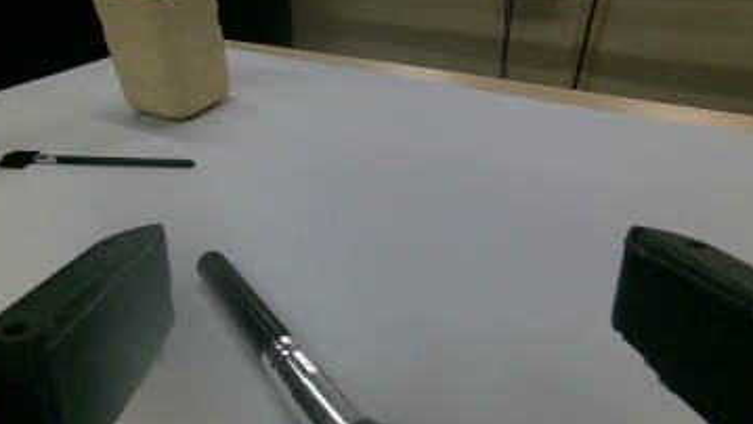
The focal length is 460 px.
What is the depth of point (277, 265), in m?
0.251
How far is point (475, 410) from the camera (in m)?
0.176
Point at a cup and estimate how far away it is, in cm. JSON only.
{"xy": [156, 13], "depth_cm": 36.5}
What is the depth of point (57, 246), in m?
0.274
